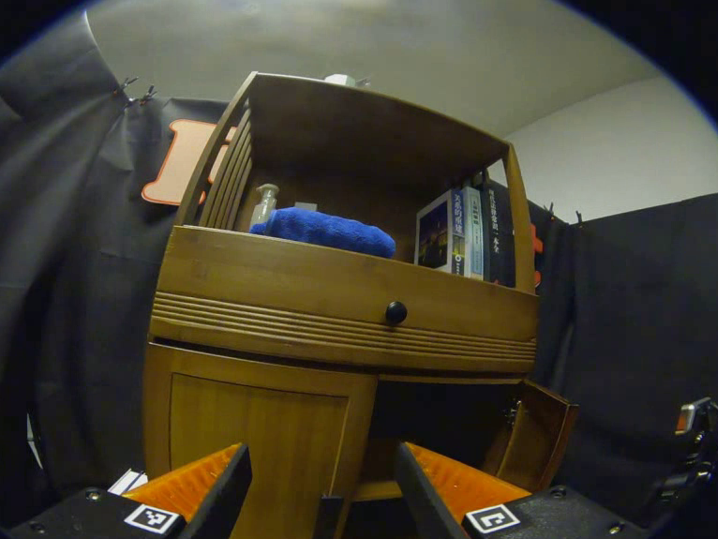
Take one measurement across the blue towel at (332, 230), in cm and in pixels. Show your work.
Actual size ≈ 17.5 cm
Opposite edges: (268, 219), (394, 242)
Size in pixels = √((394 − 268)² + (242 − 219)²) = 128 px
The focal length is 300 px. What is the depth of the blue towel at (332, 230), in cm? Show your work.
Distance from the camera = focal length × actual size / size in pixels = 300 × 17.5 / 128 = 41.0 cm
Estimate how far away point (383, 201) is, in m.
0.736
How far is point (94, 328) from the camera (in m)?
0.570
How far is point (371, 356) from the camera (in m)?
0.342
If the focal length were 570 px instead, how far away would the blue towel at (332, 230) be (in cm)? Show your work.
Distance from the camera = focal length × actual size / size in pixels = 570 × 17.5 / 128 = 77.9 cm
